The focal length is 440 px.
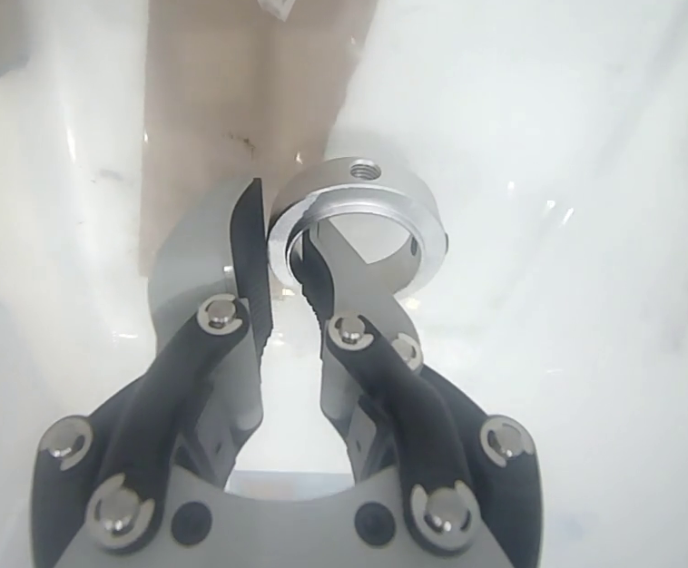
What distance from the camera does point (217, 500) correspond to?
0.214 ft

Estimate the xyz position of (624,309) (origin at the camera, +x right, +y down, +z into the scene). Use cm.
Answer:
(11.3, 1.0, 18.9)

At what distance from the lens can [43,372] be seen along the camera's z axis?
0.670ft

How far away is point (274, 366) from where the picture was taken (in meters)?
0.21

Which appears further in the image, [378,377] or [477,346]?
[477,346]

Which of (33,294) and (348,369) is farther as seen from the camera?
(33,294)

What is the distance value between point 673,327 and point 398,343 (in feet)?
0.54

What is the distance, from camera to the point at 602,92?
128 mm

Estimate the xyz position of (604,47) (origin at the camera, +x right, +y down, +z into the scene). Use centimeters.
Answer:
(7.3, -6.5, 11.9)

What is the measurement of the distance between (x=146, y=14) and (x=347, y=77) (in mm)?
58

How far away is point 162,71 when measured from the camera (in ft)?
0.37

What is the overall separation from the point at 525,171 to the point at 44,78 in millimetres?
153

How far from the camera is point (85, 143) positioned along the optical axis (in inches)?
4.92

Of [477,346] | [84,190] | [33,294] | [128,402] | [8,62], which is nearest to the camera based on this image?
[128,402]

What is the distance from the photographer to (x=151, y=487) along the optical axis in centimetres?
6.4

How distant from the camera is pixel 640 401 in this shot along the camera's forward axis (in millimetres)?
241

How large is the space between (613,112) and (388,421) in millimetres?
117
